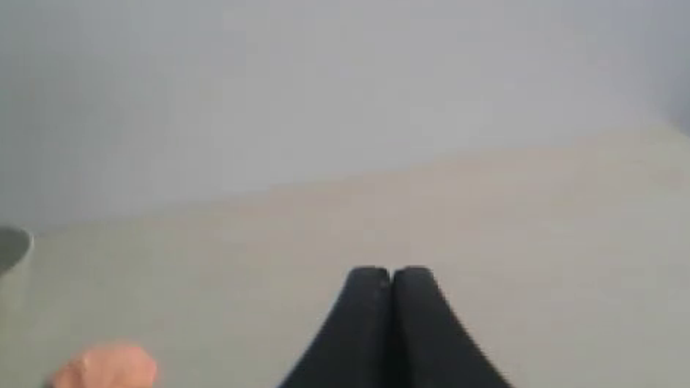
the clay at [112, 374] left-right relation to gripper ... left
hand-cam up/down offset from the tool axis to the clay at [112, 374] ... 246 mm down
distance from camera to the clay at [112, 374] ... 471 mm
